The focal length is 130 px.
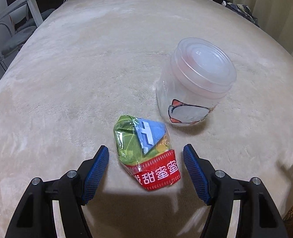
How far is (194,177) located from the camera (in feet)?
0.292

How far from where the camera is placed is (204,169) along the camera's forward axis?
0.082 meters

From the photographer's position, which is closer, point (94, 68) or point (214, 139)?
point (214, 139)

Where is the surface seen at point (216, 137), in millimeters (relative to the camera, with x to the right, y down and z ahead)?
(79, 22, 139)

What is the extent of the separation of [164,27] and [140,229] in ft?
1.171

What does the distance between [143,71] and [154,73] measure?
0.015 metres

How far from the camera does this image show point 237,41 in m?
0.271

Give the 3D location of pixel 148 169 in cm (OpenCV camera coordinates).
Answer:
(0.2, 4.0, 10.2)

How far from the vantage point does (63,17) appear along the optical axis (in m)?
0.357

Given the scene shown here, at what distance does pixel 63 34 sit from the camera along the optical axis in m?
0.245

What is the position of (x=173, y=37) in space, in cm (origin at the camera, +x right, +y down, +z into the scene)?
(5.5, -16.4, 23.3)

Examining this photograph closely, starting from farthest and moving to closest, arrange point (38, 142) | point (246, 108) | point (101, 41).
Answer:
point (101, 41) → point (246, 108) → point (38, 142)

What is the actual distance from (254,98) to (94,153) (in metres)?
0.244

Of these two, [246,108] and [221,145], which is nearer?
[221,145]

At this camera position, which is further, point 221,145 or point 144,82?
point 144,82

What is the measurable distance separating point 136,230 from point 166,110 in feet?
0.393

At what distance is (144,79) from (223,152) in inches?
5.18

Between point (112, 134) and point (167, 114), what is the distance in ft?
0.195

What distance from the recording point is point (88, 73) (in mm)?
170

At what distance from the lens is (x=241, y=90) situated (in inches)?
6.91

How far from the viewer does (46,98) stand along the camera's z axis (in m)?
0.147

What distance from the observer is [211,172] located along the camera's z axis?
0.078 m

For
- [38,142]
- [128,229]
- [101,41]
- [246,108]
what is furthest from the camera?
[101,41]
